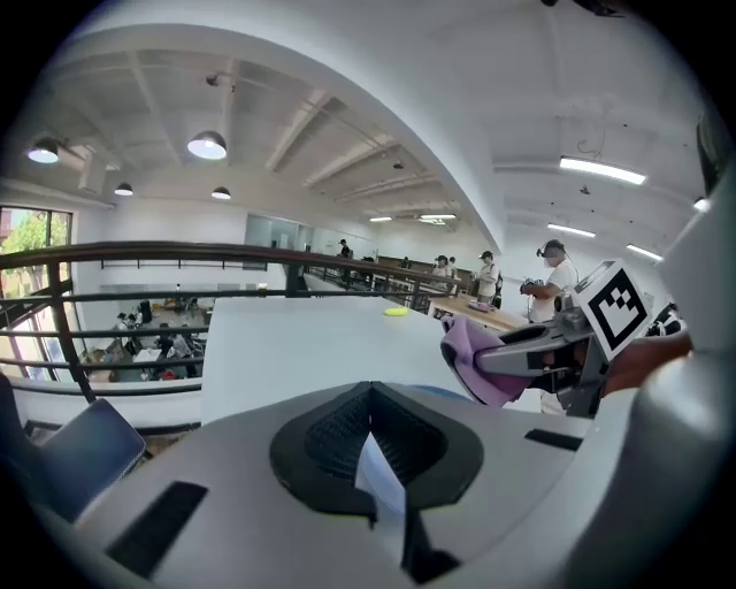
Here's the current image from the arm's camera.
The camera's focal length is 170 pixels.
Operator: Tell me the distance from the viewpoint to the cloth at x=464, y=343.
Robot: Roughly 16.7 centimeters from the viewpoint.
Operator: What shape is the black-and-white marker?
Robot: Square.
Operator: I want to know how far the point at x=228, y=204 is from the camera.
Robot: Depth: 449.8 centimeters.
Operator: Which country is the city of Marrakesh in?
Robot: Marrakesh is in Morocco.
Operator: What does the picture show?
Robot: A wide-angle view from a gripper camera shows a white table beside a railing in a bright, open two-level room, with people working in the background.
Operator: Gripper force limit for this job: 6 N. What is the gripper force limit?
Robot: The gripper force limit is 6 N.
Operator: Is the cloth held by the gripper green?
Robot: No, it's purple.
